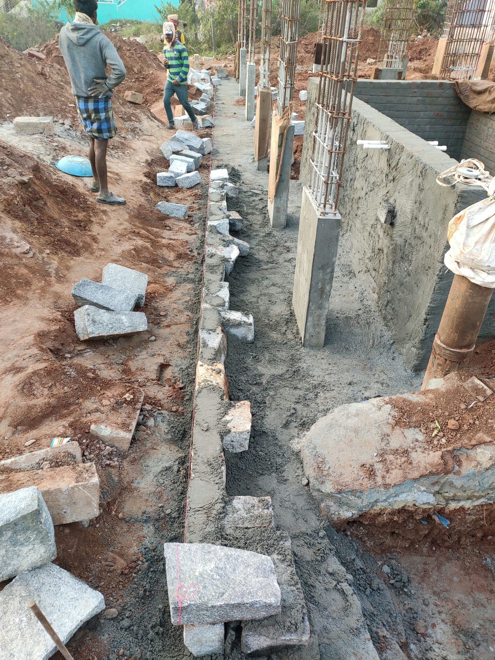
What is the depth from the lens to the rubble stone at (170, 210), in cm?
510.5
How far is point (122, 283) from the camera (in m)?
3.408
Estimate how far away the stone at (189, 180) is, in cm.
595.7
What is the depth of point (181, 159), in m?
6.489
